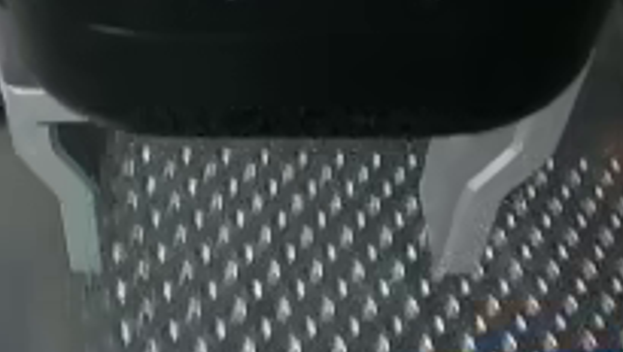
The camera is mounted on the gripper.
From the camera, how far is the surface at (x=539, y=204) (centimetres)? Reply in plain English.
The estimated depth of the surface at (x=539, y=204) from the camera is 48.8cm.
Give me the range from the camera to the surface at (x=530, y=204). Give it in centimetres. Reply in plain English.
The camera sees the surface at (x=530, y=204) at a depth of 48.6cm.
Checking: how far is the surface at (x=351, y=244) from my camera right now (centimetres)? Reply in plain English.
The surface at (x=351, y=244) sits 43.4cm from the camera.
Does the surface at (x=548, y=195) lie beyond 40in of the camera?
no
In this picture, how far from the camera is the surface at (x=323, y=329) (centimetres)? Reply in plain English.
Relative to the camera, the surface at (x=323, y=329) sits at a depth of 39.4cm.
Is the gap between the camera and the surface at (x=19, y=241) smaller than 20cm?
no
